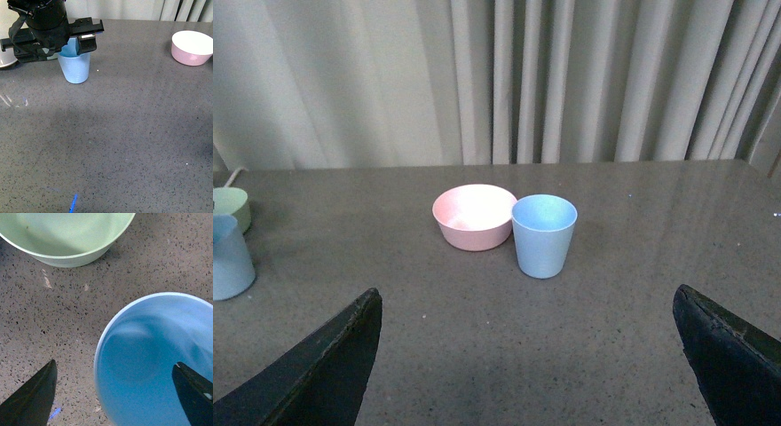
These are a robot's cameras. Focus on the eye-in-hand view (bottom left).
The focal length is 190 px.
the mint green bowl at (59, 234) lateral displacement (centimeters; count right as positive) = -4
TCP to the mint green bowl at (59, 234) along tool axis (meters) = 0.12
